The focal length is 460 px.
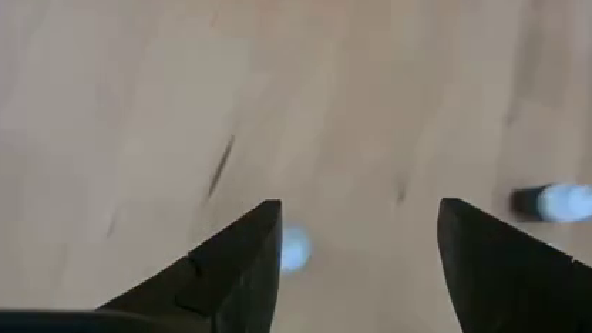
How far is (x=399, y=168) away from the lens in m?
0.228

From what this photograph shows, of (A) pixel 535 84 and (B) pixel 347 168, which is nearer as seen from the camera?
(B) pixel 347 168

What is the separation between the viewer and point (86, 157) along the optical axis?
20.0 centimetres

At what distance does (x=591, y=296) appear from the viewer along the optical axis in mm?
62

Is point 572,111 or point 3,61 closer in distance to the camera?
point 3,61

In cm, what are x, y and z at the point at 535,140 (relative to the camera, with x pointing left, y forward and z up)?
(-13.0, 24.6, 1.4)

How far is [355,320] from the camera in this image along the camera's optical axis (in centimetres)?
21.6

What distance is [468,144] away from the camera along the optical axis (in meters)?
0.237

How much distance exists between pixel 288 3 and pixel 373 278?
0.140 meters

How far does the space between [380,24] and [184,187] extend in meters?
0.128

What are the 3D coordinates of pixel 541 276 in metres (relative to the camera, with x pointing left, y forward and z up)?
(-0.036, 0.068, -0.016)

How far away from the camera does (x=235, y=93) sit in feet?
0.708

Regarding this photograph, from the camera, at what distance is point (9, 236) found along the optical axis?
0.191 meters

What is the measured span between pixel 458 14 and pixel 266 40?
0.107 meters

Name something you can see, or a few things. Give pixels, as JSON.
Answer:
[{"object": "loose bottle", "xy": [292, 251]}]

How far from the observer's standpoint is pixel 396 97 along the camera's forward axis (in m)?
0.232

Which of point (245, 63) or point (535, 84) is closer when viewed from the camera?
point (245, 63)

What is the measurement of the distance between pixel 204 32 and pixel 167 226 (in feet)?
0.301
